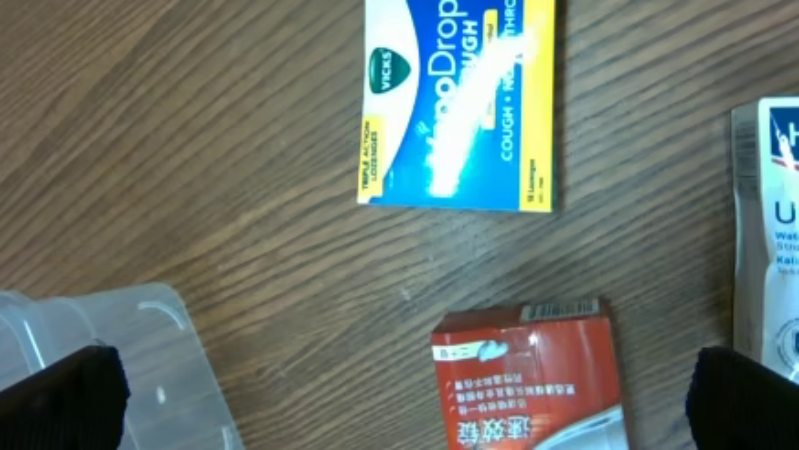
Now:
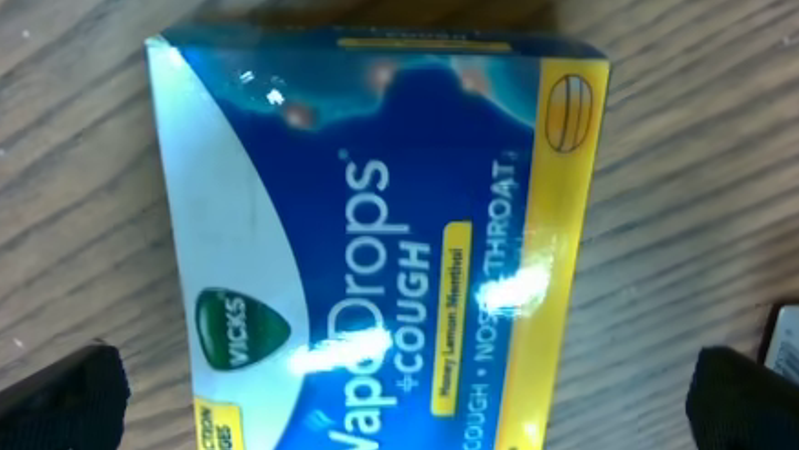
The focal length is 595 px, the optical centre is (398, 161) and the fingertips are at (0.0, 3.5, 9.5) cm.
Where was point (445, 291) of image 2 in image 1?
[485, 45]
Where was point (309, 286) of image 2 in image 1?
[420, 44]
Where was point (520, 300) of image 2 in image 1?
[524, 52]
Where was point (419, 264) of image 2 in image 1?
[472, 32]
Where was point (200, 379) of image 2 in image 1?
[366, 101]
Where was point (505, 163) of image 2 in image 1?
out of view
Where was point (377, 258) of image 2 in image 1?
[452, 29]
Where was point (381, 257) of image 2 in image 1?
[454, 28]
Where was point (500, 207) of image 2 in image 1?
[510, 1]
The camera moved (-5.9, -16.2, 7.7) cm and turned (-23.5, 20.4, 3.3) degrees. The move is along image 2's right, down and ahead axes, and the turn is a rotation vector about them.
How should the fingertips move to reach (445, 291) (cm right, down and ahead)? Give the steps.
Match in image 1: (485, 45)
Lens distortion: small
Without the rotation = (485, 45) rotated by (23.5, -20.4, -3.3) degrees = (247, -255)
Parallax in y = -255 - 291 = -546 px
Pixels from centre = -255 - 161 = -416 px
Depth = (focal length * move down - pixels from centre * move ahead) / parallax = (595 * (-16.2) - (-416) * 7.7) / (-546) = (-9639 - (-3203.2)) / (-546) = -6435.8 / (-546) = 11.8 cm
Right of the camera = (x - centre x) * depth / focal length = (445 - 398) * 11.8 / 595 = 0.9 cm
Down from the camera = (y - centre y) * depth / focal length = (291 - 161) * 11.8 / 595 = 2.6 cm
From the fingertips = (right, down, depth) - fingertips = (0.9, 2.6, 11.8) - (0.0, 3.5, 9.5) = (0.9, -0.9, 2.3) cm
Is that point where the fingertips would close? no
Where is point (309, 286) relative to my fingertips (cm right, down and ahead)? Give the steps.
Match in image 1: (420, 44)
Lens distortion: small
Without the rotation = (420, 44) rotated by (23.5, -20.4, -3.3) degrees = (163, -265)
Parallax in y = -265 - 286 = -551 px
Pixels from centre = -265 - 161 = -426 px
Depth = (focal length * move down - pixels from centre * move ahead) / parallax = (595 * (-16.2) - (-426) * 7.7) / (-551) = (-9639 - (-3280.2)) / (-551) = -6358.8 / (-551) = 11.5 cm
Right of the camera = (x - centre x) * depth / focal length = (309 - 398) * 11.5 / 595 = -1.7 cm
Down from the camera = (y - centre y) * depth / focal length = (286 - 161) * 11.5 / 595 = 2.4 cm
From the fingertips = (right, down, depth) - fingertips = (-1.7, 2.4, 11.5) - (0.0, 3.5, 9.5) = (-1.7, -1.1, 2.0) cm
Is that point where the fingertips would close? no
